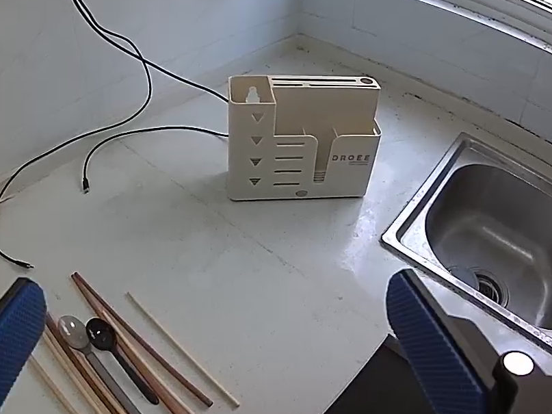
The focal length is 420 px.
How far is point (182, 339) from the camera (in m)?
0.45
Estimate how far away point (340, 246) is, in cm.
55.3
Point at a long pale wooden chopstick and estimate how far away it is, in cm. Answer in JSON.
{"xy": [146, 312], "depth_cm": 48.1}
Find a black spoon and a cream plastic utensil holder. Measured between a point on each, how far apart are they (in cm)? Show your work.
Black spoon: pixel (104, 337), depth ≈ 44.3 cm
Cream plastic utensil holder: pixel (309, 136), depth ≈ 55.0 cm
Offset across the image ≈ 34.6 cm
Depth offset = 55.0 - 44.3 = 10.7 cm
Total distance = √(offset across the image² + depth offset²) = √(34.6² + 10.7²) = 36.2 cm
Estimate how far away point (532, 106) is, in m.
0.67
